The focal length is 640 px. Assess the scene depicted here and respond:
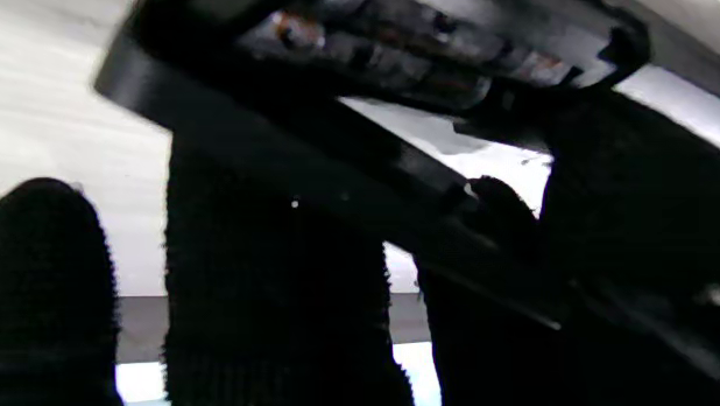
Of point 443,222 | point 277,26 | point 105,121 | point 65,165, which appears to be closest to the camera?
point 277,26

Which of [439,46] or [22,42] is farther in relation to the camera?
[22,42]

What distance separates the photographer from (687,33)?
10.0 centimetres

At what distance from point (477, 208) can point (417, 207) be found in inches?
0.47

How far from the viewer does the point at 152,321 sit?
470 mm

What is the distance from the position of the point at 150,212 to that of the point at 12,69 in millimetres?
98

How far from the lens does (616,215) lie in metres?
0.080

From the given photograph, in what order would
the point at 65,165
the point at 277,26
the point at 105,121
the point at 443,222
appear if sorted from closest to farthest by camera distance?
1. the point at 277,26
2. the point at 443,222
3. the point at 105,121
4. the point at 65,165

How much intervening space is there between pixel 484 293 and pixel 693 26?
5.6cm

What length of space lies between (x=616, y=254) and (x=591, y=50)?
2.6 cm

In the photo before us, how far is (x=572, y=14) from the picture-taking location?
75 mm

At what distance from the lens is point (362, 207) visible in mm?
82

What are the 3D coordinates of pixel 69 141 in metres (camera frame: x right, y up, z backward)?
(-0.061, 0.013, -0.137)

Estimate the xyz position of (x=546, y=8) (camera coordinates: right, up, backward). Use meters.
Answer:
(0.021, 0.022, -0.072)

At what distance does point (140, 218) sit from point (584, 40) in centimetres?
16.0

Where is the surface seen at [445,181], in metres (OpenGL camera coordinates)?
(0.012, 0.003, -0.089)

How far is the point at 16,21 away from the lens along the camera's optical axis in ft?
0.290

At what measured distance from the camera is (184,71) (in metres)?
0.067

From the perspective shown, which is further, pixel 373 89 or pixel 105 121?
pixel 105 121

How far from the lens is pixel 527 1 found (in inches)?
2.75

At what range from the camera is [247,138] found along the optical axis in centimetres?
7.3
